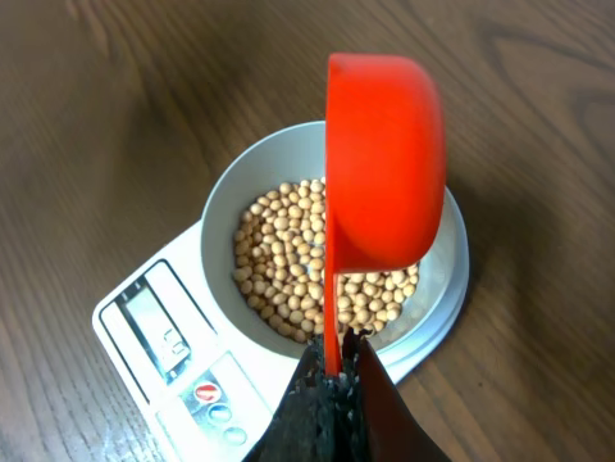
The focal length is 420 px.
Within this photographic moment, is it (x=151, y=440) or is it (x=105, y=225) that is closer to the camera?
(x=151, y=440)

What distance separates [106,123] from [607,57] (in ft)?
1.307

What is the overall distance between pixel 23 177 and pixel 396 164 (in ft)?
1.109

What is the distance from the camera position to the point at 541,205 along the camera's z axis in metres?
0.272

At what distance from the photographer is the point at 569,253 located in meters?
0.258

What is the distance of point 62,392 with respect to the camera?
26.7 cm

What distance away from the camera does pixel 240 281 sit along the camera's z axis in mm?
216

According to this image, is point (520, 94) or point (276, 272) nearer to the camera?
point (276, 272)

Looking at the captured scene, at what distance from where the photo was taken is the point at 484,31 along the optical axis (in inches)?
12.99

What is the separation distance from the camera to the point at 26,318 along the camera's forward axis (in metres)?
0.288

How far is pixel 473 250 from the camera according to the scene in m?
0.267

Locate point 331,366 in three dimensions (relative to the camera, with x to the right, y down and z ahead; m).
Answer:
(0.005, 0.027, 0.082)

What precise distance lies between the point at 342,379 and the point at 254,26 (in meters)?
0.353

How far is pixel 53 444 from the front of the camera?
257mm

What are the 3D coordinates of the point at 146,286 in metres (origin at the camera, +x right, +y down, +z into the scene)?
(-0.100, 0.035, 0.264)

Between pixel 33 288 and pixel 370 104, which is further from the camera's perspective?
pixel 33 288

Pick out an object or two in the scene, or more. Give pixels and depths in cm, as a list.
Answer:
- red scoop [385, 153]: 9.7 cm

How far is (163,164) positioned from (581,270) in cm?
29.9
